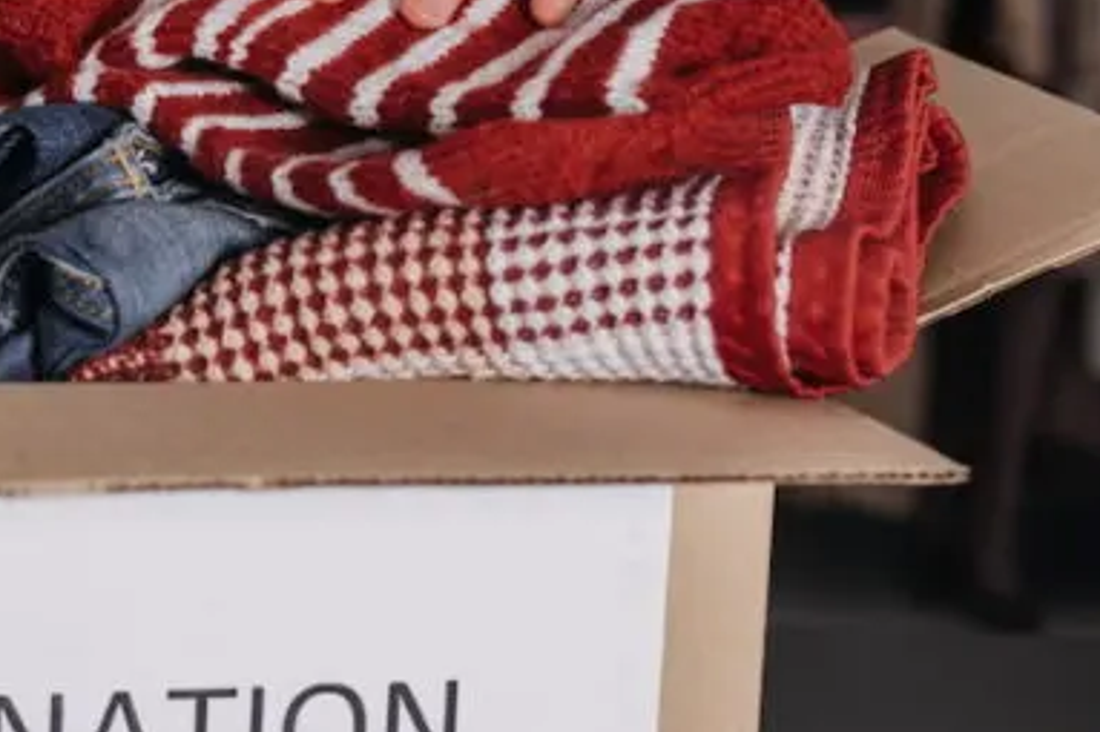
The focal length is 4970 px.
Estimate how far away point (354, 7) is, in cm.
152.7
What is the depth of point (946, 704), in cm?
164.0
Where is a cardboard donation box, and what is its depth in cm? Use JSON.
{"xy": [12, 630], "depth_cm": 132.1}
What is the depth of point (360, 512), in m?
1.330
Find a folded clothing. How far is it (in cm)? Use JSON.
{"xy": [351, 61], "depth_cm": 150.1}
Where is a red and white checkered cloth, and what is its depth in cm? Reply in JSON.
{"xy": [613, 277], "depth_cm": 138.1}
